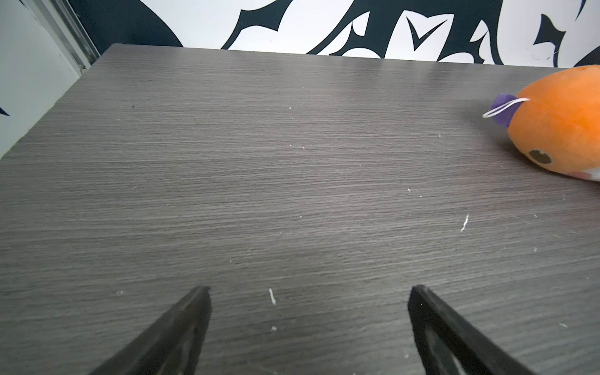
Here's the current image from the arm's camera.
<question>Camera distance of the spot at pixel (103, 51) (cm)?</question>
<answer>Approximately 35.5 cm.</answer>
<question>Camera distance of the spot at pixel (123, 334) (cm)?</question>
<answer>Approximately 12.6 cm.</answer>
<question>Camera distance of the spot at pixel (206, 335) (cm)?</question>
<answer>Approximately 12.9 cm.</answer>
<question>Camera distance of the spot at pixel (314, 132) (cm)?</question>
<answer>Approximately 26.2 cm.</answer>
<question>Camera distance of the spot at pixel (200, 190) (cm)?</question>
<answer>Approximately 19.3 cm.</answer>
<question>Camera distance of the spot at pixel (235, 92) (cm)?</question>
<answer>Approximately 30.0 cm.</answer>
